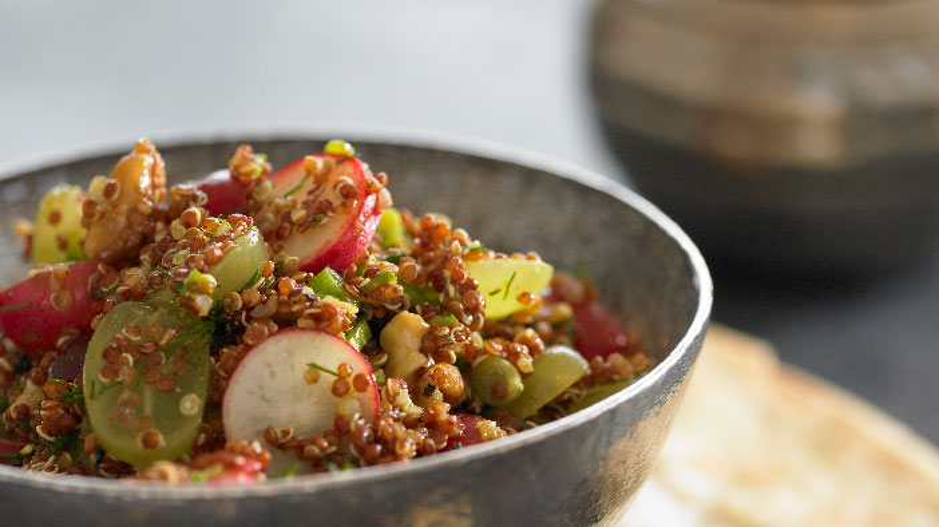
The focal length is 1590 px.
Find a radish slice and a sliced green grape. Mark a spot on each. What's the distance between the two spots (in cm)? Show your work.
Radish slice: pixel (290, 389), depth ≈ 22.2 cm
Sliced green grape: pixel (147, 380), depth ≈ 22.4 cm
Offset in the image plane ≈ 2.0 cm
Depth offset = 22.4 − 22.2 = 0.2 cm
Distance = √(offset in the image plane² + depth offset²) = √(2.0² + 0.2²) = 2.0 cm
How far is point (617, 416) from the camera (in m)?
0.22
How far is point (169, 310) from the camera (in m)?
0.23
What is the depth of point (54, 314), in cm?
24.8
